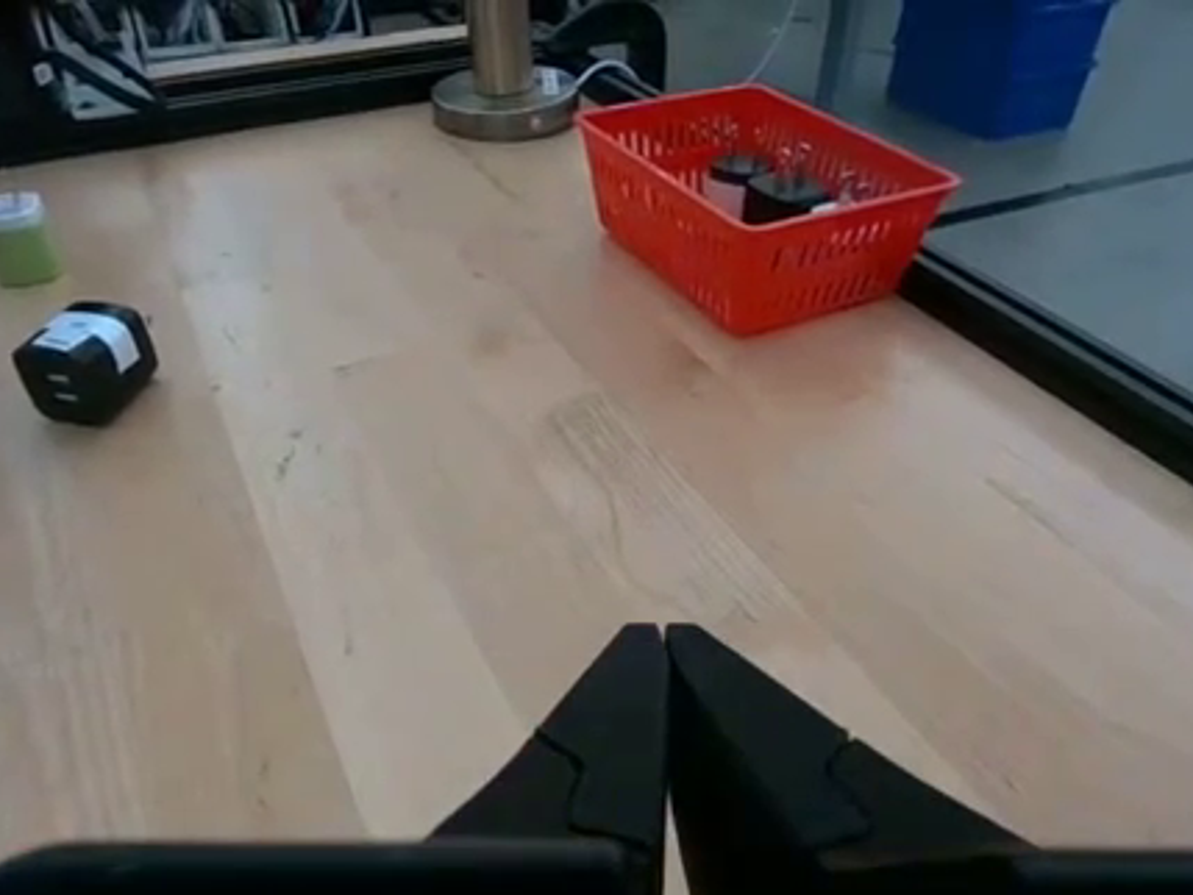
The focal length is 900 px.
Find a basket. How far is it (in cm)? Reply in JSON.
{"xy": [768, 276], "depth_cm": 36.4}
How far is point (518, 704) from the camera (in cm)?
24.6
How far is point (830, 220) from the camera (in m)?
0.355
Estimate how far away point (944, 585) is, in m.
0.279
